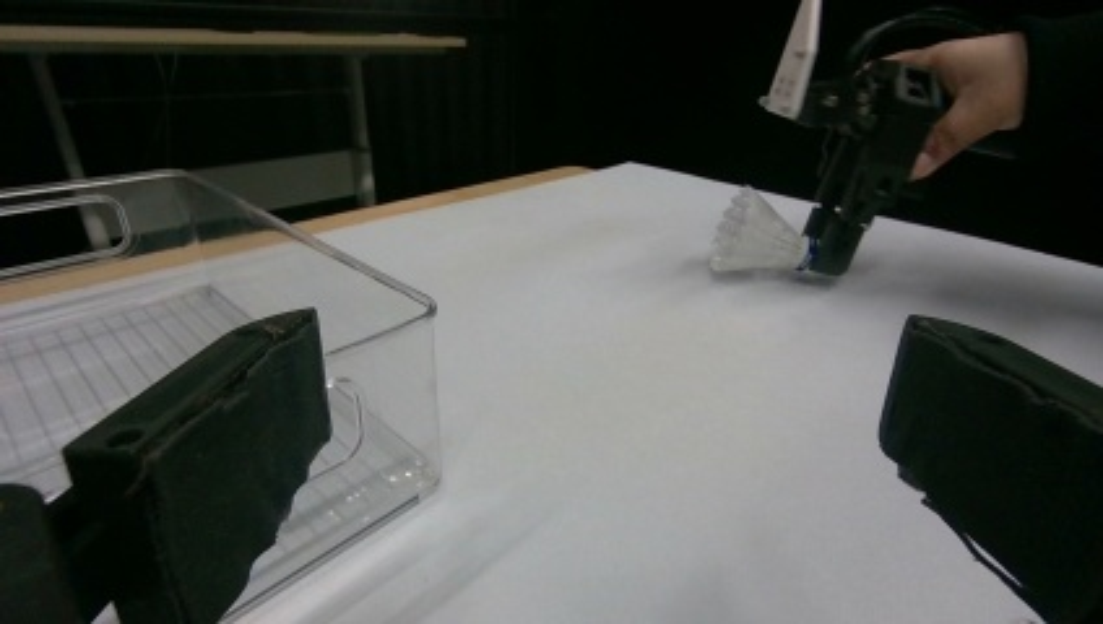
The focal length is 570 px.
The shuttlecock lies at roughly 0.407 meters from the camera.
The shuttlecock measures 0.055 meters across.
